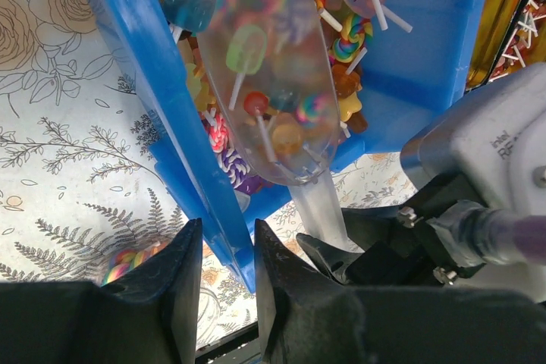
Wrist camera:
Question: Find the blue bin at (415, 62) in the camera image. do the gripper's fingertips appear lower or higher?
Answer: lower

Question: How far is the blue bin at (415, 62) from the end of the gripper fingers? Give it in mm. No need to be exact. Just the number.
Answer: 142

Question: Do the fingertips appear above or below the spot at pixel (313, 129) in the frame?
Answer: below

